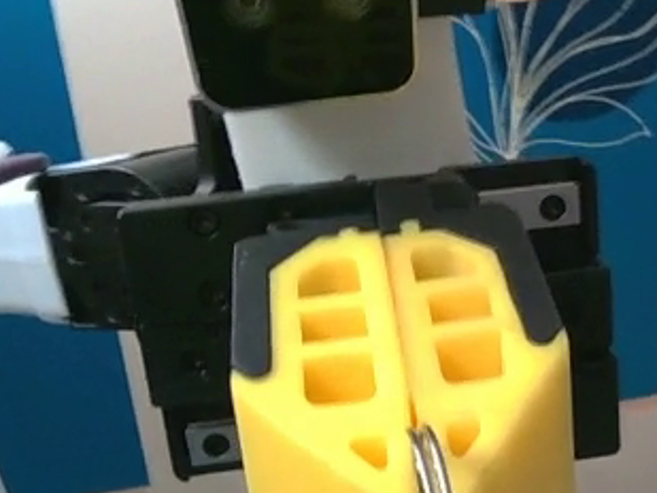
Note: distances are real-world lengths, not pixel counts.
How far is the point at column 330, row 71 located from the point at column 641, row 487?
77.5 centimetres
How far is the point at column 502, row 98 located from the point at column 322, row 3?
59.5 centimetres
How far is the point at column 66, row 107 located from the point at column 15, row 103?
3.9 centimetres
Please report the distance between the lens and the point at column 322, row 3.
15.0 centimetres
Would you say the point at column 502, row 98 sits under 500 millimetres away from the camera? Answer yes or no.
no
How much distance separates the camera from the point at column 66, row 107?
70.6 centimetres
